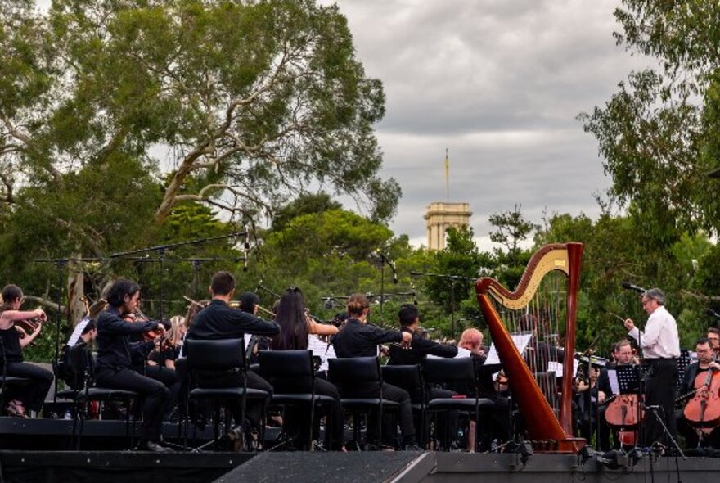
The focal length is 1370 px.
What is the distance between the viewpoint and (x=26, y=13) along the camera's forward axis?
41.6 m

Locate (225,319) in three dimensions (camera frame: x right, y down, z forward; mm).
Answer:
(-1133, 658, 11555)

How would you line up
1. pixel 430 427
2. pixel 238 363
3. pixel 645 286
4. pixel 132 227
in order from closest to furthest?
pixel 238 363, pixel 430 427, pixel 645 286, pixel 132 227

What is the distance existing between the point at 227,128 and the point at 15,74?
6265 mm

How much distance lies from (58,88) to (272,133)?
6.31 meters

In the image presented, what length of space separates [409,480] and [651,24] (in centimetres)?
2355

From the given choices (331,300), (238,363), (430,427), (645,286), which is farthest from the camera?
(645,286)

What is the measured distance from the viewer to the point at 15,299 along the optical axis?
1268 centimetres

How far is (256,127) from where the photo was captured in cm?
4059

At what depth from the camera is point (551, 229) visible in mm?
42906

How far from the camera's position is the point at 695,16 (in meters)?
29.2

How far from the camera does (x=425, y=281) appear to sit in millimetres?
40594

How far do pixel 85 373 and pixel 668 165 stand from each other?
67.3 ft

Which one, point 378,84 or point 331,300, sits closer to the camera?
point 331,300

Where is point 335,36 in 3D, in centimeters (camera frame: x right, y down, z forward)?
(-74, -604, 4044)

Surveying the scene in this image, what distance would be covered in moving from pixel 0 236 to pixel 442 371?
27103 millimetres

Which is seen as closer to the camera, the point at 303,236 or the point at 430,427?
the point at 430,427

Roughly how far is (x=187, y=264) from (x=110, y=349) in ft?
96.4

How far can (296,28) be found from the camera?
1578 inches

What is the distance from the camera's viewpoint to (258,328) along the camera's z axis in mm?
11375

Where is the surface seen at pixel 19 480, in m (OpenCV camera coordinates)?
(-2.69, 1.88, 10.83)

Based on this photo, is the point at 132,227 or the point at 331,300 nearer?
the point at 331,300

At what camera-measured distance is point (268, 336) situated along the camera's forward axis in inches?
457
